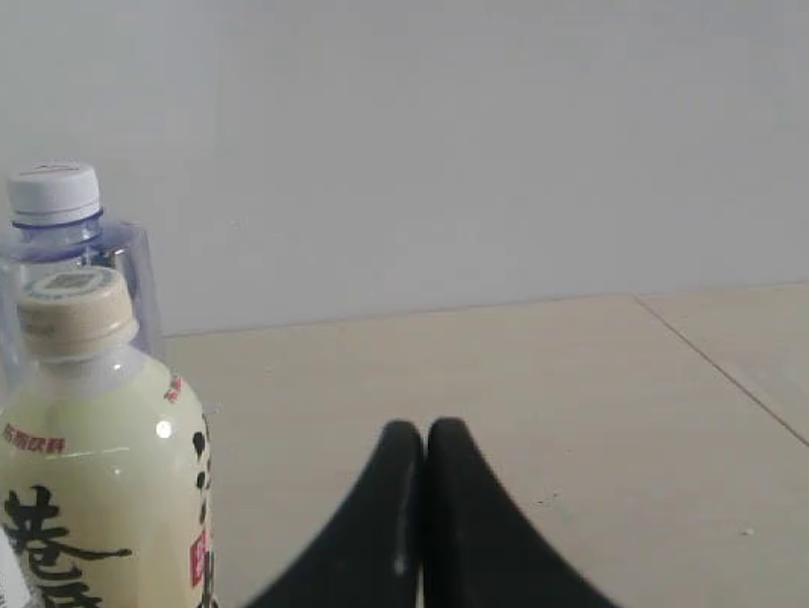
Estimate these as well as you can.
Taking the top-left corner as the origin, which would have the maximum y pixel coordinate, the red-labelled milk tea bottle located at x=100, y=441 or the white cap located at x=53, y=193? the red-labelled milk tea bottle
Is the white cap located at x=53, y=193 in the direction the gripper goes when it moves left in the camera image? yes
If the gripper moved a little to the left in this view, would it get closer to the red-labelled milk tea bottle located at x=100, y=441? yes
